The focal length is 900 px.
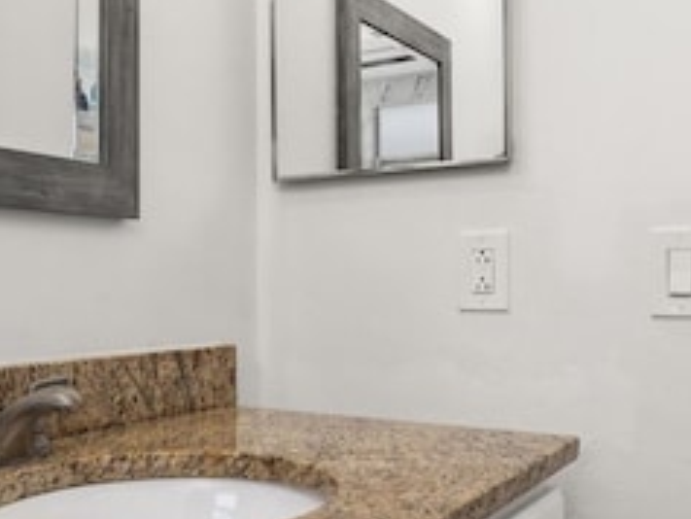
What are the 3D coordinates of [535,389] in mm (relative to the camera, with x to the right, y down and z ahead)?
(281, 203, 1440)

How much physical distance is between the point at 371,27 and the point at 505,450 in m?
0.76

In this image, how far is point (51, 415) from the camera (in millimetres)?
1100

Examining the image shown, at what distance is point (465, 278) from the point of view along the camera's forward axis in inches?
58.8

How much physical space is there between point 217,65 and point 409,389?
2.15ft

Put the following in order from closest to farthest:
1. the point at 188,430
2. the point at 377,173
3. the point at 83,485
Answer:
the point at 83,485
the point at 188,430
the point at 377,173

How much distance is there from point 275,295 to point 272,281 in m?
0.03

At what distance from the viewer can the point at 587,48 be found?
144 centimetres

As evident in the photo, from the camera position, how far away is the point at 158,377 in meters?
1.40

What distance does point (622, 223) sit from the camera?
1.40 m

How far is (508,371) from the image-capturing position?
4.78 ft

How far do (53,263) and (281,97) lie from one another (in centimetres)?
60

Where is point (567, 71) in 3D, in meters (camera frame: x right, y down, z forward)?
(0.32, -0.28, 1.45)

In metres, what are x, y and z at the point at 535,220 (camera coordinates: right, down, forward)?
(0.28, -0.06, 1.46)

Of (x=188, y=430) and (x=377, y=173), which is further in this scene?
(x=377, y=173)

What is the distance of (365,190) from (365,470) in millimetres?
660

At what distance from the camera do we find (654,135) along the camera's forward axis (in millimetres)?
1394

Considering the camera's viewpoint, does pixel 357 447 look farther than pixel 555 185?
No

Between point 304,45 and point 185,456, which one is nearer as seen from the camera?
point 185,456

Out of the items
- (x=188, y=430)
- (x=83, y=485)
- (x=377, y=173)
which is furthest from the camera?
(x=377, y=173)

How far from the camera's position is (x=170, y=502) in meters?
1.08

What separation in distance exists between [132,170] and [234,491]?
1.74 ft

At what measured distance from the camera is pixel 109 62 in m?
1.32
